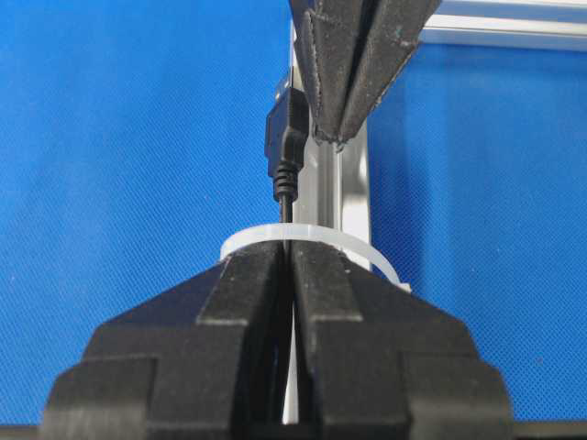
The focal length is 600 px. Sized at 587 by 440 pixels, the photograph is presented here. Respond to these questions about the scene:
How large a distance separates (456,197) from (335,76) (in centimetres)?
13.1

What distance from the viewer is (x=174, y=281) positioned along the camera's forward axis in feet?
0.73

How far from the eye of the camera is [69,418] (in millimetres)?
79

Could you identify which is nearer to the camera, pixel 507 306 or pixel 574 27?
pixel 507 306

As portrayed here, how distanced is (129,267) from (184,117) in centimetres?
7.2

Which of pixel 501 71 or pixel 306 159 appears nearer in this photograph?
pixel 306 159

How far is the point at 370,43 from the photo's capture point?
126 mm

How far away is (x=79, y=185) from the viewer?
0.787 ft

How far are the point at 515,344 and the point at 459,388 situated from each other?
0.502 ft

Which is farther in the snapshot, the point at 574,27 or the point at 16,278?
the point at 574,27

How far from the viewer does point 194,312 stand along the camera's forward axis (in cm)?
10.1

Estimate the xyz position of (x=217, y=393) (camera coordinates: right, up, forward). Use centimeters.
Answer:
(-1.0, -2.3, 8.2)

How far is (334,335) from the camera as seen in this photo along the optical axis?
9.2 cm

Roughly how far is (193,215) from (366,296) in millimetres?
139

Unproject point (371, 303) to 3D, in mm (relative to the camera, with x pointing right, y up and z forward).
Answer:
(14, -13, 104)

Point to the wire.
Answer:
(285, 151)

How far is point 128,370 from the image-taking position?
0.265 ft

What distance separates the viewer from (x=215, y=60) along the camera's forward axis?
0.897 ft
